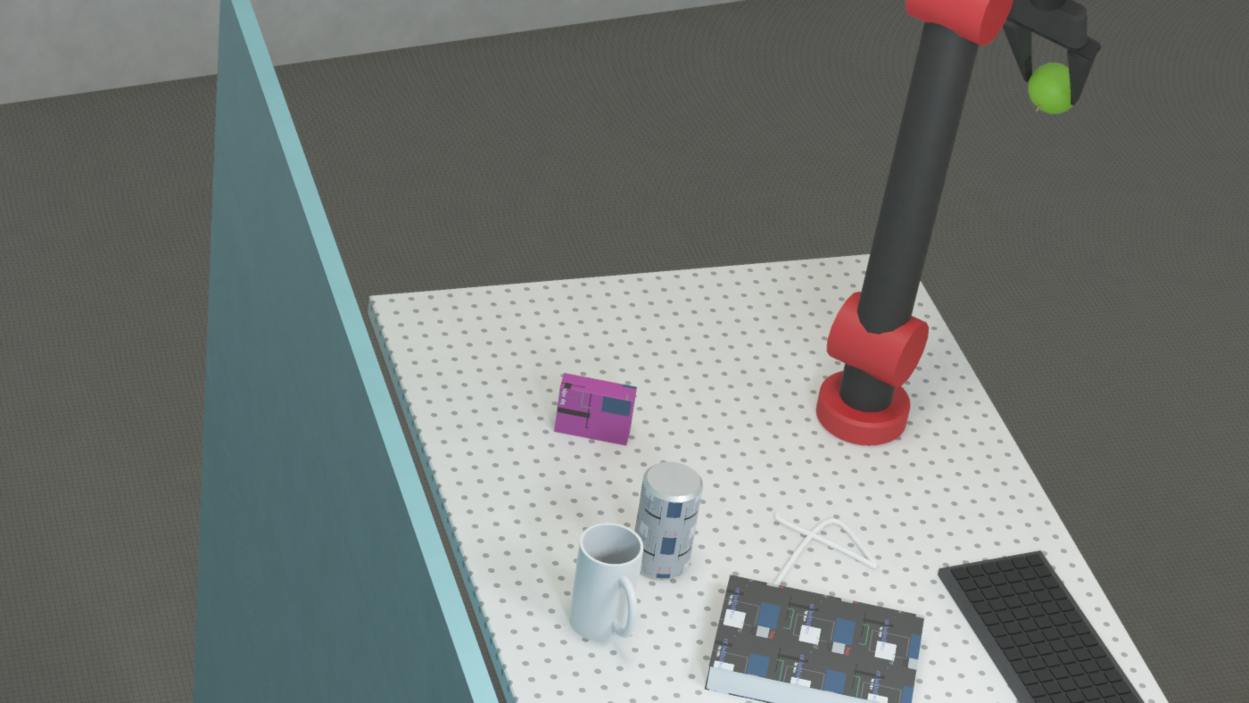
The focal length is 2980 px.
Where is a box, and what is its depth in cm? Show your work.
Location: (595, 409)
Edges: (557, 402), (632, 416)
Span in pixels = sqrt((632 - 557)**2 + (416 - 402)**2) = 76 px
Actual span ~ 8.8 cm
Depth = focal length * actual span / span in pixels = 2980 * 8.8 / 76 = 345.1 cm
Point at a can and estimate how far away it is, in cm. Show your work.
Location: (668, 518)
Edges: (657, 578), (676, 462)
Span in pixels = sqrt((676 - 657)**2 + (578 - 462)**2) = 118 px
Actual span ~ 13.4 cm
Depth = focal length * actual span / span in pixels = 2980 * 13.4 / 118 = 338.4 cm
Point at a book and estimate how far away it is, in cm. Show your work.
Location: (812, 647)
Edges: (716, 632), (915, 674)
Span in pixels = sqrt((915 - 716)**2 + (674 - 632)**2) = 203 px
Actual span ~ 21.7 cm
Depth = focal length * actual span / span in pixels = 2980 * 21.7 / 203 = 318.6 cm
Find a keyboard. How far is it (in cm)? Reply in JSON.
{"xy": [1036, 632], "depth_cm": 327.3}
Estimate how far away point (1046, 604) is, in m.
3.311
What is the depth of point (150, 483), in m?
4.696
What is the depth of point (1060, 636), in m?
3.272
